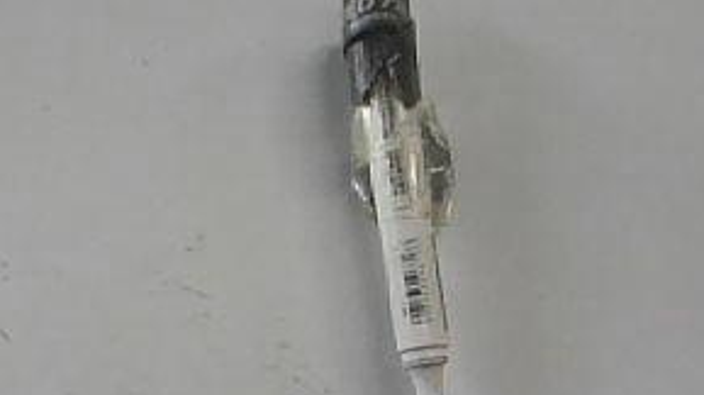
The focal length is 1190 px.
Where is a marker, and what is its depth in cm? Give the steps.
Pixel: (400, 203)
Endpoints: (366, 208), (449, 202)
Size in the image = √((449 - 366)² + (208 - 202)²) = 83 px
Real size ≈ 2.3 cm
Distance = focal length × real size / size in the image = 1190 × 2.3 / 83 = 33.0 cm
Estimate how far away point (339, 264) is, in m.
0.351
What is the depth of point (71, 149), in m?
0.364
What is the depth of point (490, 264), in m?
0.347
